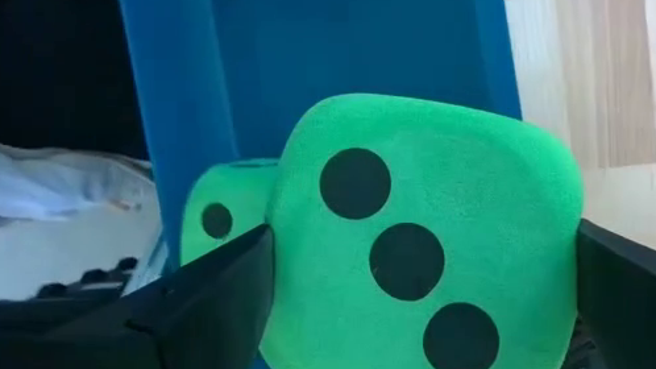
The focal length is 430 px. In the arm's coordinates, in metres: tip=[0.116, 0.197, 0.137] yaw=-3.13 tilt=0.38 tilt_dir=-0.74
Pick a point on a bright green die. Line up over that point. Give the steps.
Bright green die: at (426, 268)
Going straight down, the gripper lands at: (430, 246)
Offset right in the picture ≈ 0.001 m
Offset up in the picture ≈ -0.002 m
Picture right, in the arm's axes = (cos(yaw), sin(yaw)) = (cos(-3.13), sin(-3.13)) = (-1.000, -0.012)
Picture up, in the arm's axes = (-sin(yaw), cos(yaw)) = (0.012, -1.000)
Move = offset right × picture right + offset up × picture up = 0.001 × (-1.000, -0.012) + (-0.002) × (0.012, -1.000) = (-0.001, 0.002) m
New position = tip + move = (0.116, 0.197) + (-0.001, 0.002) = (0.115, 0.199) m
Length of the move = √((-0.001)² + 0.002²) = 0.002 m
Lined up to begin with (within 0.02 m)? 0.002 < 0.02, so yes
